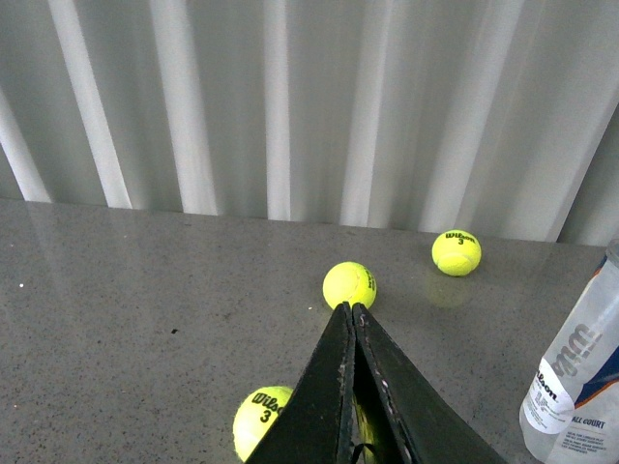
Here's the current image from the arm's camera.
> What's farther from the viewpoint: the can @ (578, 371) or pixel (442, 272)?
pixel (442, 272)
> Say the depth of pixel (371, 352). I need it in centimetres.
7.8
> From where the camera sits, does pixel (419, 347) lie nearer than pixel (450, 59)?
yes
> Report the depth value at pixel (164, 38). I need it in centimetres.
54.4
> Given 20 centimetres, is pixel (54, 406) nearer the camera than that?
no
